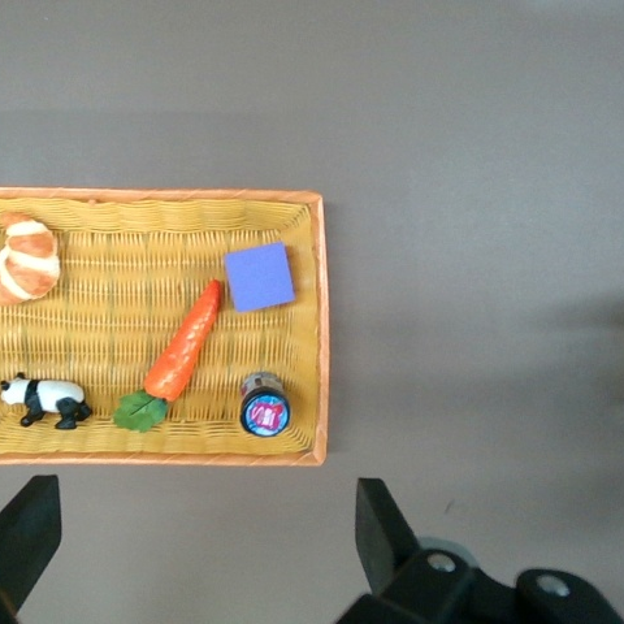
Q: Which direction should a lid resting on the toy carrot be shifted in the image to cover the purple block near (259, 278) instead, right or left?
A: right
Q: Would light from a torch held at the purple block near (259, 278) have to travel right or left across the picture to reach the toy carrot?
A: left
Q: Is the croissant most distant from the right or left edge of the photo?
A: right
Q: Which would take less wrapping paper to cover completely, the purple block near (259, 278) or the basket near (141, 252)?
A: the purple block
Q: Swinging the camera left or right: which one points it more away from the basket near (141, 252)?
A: right
